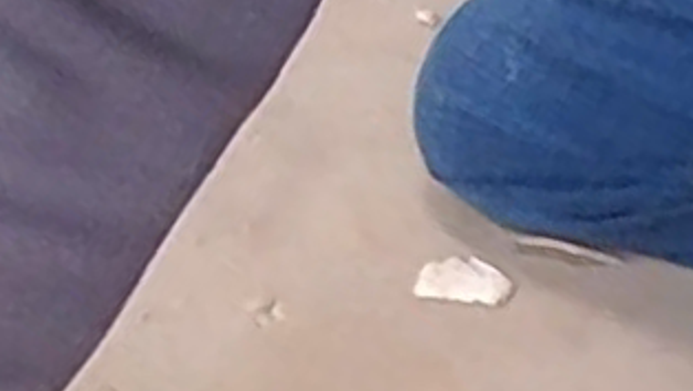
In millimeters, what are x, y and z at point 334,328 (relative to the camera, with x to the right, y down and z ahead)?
(-5, 62, 622)

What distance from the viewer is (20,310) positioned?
0.27 metres

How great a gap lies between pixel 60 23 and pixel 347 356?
37.1 centimetres

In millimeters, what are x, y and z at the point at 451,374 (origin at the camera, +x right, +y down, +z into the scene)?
(48, 82, 606)

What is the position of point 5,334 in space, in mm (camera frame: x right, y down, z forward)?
(-69, 28, 273)

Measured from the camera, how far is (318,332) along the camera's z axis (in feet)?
2.03

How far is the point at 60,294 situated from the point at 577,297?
15.80 inches

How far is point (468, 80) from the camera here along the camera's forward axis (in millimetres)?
626

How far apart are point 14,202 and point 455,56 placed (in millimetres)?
391

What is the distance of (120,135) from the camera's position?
0.881ft

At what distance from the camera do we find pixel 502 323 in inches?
24.82

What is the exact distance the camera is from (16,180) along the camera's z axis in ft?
0.86

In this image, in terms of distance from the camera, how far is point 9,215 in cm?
26.5

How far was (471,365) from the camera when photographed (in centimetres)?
60.9

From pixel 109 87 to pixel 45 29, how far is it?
0.02 m

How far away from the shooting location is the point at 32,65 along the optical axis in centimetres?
25.6

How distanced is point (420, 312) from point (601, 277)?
0.305 ft

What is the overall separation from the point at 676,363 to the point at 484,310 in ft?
0.31
